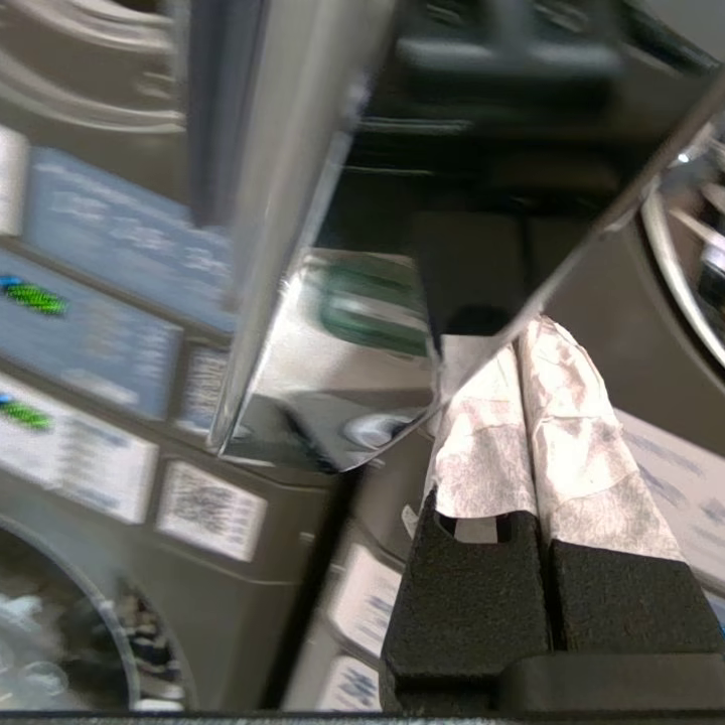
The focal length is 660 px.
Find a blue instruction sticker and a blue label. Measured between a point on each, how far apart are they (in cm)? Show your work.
Blue instruction sticker: at (117, 230), depth ≈ 56.4 cm
Blue label: at (44, 320), depth ≈ 61.1 cm
Gap across the image ≈ 12.0 cm
Depth gap = 61.1 - 56.4 = 4.7 cm
Total distance = √(gap across the image² + depth gap²) = √(12.0² + 4.7²) = 12.9 cm
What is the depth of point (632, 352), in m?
0.47
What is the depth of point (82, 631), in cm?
77.9
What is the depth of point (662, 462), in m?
0.49
